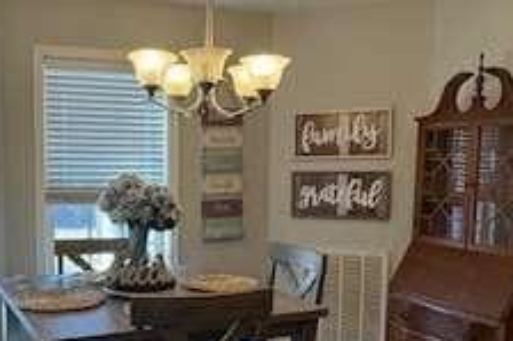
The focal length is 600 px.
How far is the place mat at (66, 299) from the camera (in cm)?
243.2
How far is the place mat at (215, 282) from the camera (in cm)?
272.3
